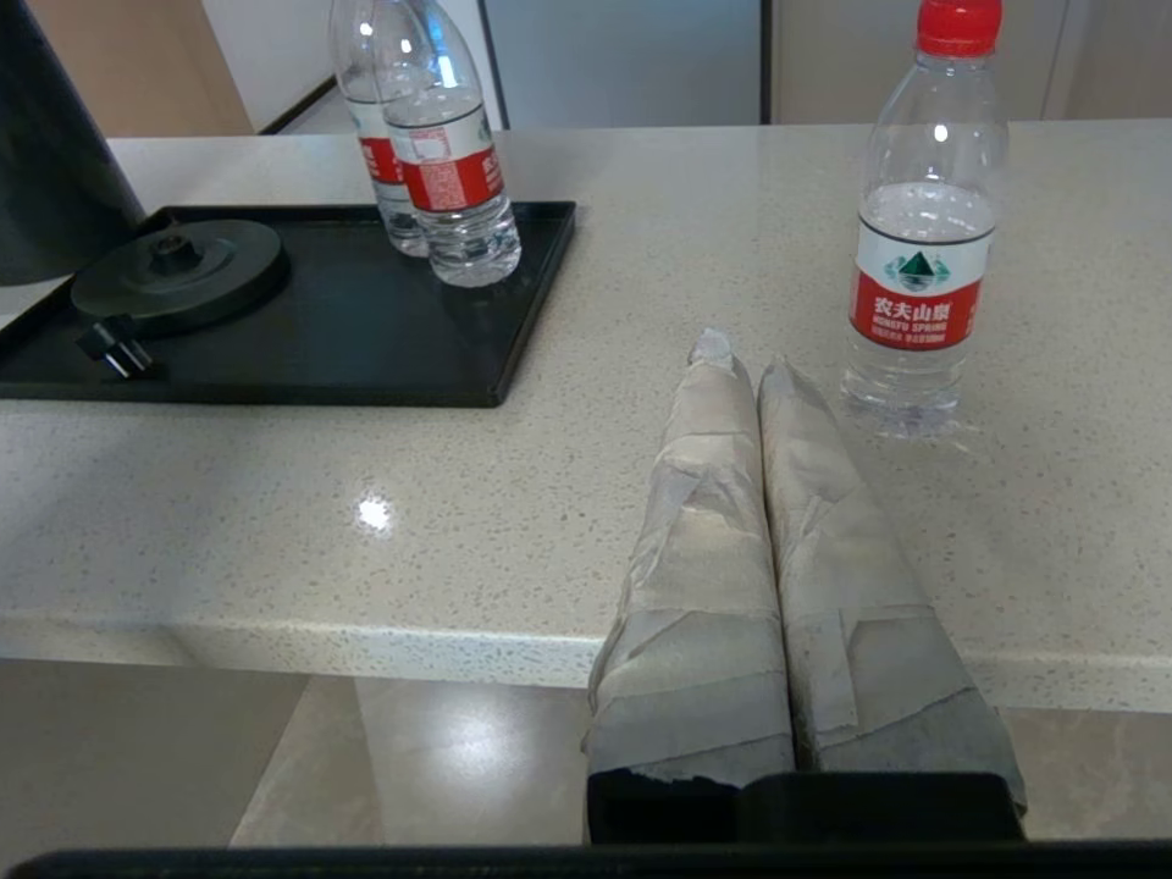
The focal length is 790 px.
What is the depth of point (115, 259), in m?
0.58
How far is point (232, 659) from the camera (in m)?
0.36
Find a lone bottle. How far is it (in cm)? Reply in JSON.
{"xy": [924, 231], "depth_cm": 33.7}
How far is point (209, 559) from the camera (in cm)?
37.7
